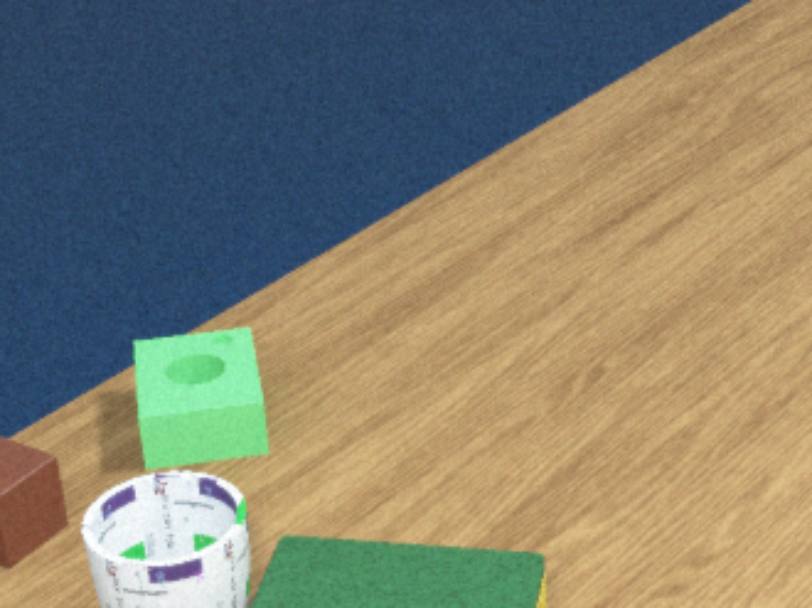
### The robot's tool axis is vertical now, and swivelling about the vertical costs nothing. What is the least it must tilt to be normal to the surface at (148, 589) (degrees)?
88°

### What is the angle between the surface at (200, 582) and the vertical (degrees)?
2°

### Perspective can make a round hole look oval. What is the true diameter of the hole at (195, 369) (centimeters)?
2.9 centimetres

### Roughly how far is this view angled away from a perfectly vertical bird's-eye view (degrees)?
62°

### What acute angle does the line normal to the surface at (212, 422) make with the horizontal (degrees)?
1°

